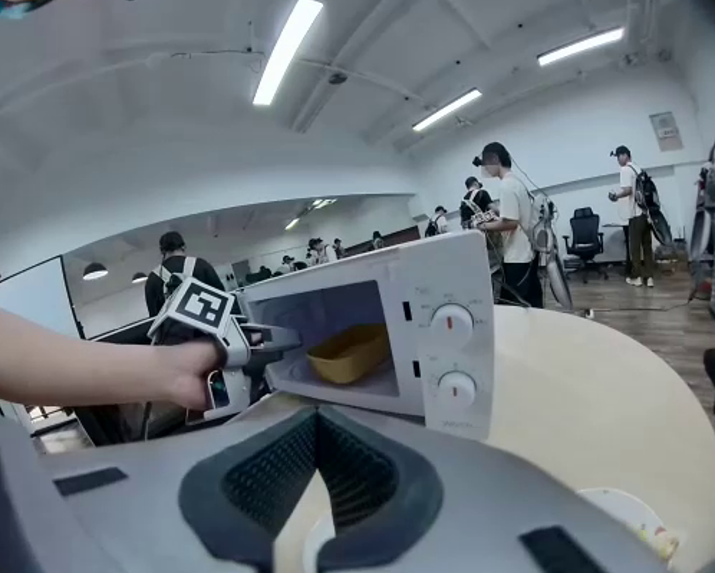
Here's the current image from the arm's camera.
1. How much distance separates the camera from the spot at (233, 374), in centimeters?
It's about 21.1 cm away.
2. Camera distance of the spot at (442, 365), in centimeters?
21.7 cm.
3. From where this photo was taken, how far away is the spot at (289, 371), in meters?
I'd estimate 0.433 m.
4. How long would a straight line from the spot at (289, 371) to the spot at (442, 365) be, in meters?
Close to 0.336 m.
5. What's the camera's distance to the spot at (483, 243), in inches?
Maybe 6.8 in.
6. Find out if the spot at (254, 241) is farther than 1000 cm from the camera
no
